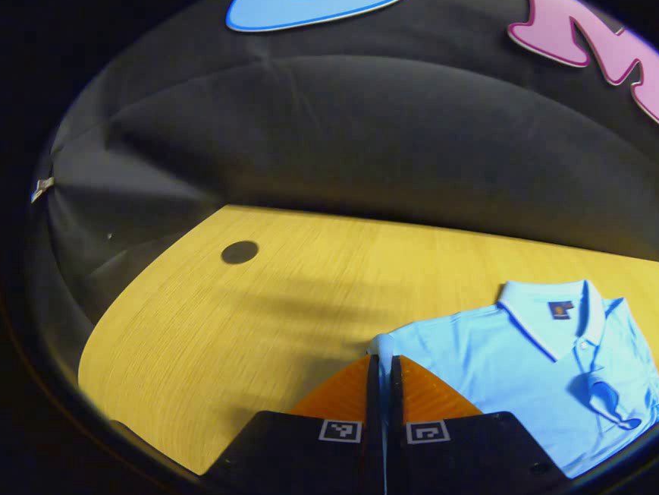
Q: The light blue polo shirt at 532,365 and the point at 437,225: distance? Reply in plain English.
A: The 3D distance between the light blue polo shirt at 532,365 and the point at 437,225 comes to 24.4cm.
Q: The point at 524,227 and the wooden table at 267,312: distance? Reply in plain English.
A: The 3D distance between the point at 524,227 and the wooden table at 267,312 comes to 35.8cm.
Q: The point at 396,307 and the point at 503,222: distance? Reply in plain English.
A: The 3D distance between the point at 396,307 and the point at 503,222 comes to 20.8cm.
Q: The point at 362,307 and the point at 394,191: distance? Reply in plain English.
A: The 3D distance between the point at 362,307 and the point at 394,191 comes to 16.7cm.
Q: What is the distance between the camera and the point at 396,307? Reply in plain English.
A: The picture puts the point at 396,307 at a depth of 23.2cm.
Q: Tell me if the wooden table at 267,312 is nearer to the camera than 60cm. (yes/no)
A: Yes
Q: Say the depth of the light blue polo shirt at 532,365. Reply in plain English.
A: Measured from the camera, the light blue polo shirt at 532,365 is 13.8cm away.
